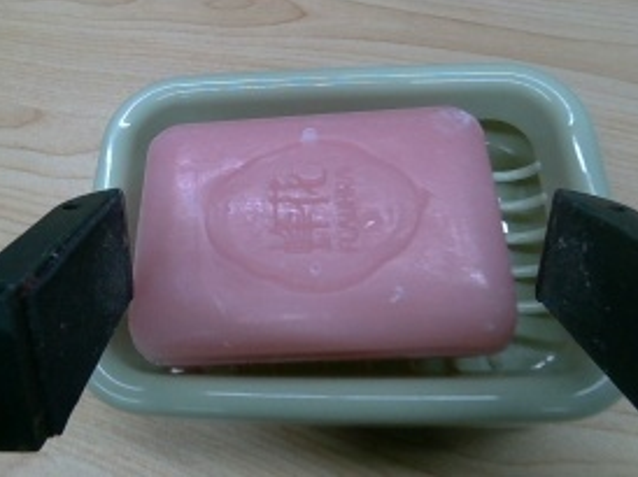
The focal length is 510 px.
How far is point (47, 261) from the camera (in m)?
0.070
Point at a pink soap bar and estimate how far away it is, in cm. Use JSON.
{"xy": [322, 252], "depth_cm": 10.2}
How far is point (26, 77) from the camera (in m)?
0.185
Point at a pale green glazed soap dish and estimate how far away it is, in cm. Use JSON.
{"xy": [539, 382], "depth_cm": 10.1}
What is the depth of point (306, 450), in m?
0.127
